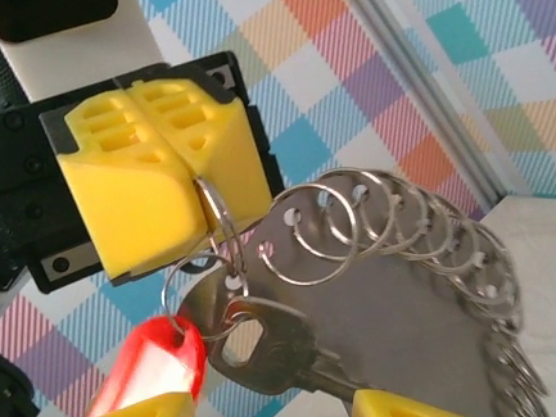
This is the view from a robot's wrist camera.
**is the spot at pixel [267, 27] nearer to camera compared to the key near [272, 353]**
no

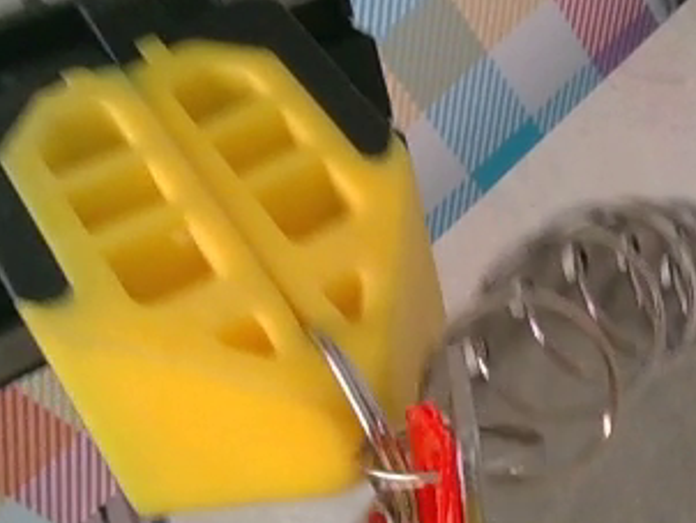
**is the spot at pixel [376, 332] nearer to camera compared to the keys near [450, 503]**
no

